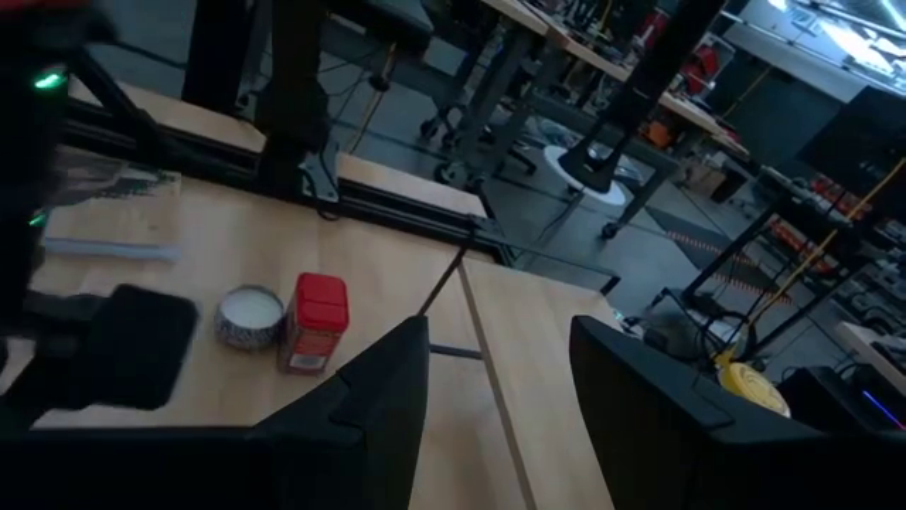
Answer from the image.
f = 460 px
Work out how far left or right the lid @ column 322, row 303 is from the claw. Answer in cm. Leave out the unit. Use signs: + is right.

-13.5

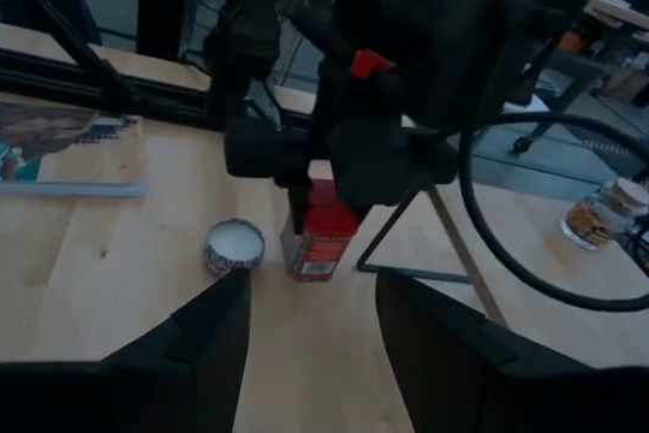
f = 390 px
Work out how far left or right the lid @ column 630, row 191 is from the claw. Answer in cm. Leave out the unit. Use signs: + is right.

28.8

